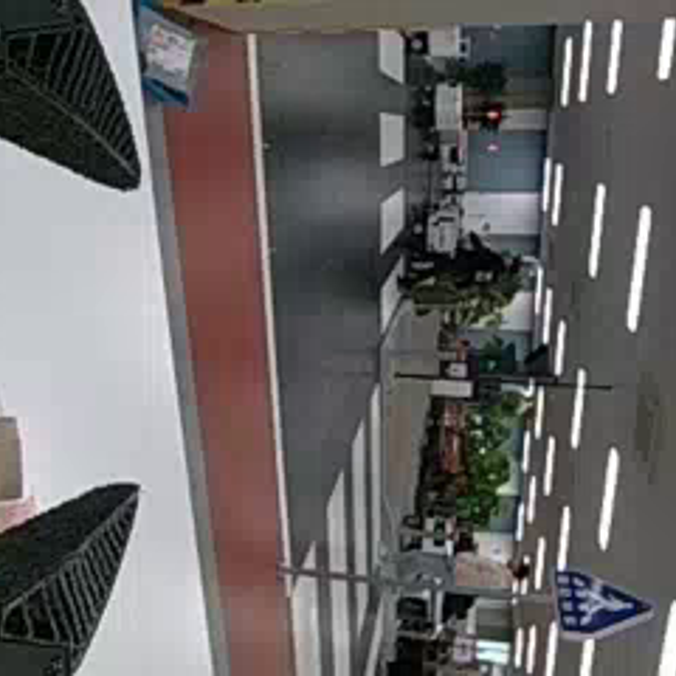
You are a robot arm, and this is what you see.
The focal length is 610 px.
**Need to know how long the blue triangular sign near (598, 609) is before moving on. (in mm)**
Somewhere around 500 mm.

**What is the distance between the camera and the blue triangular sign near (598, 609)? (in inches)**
Approximately 121.3 in.

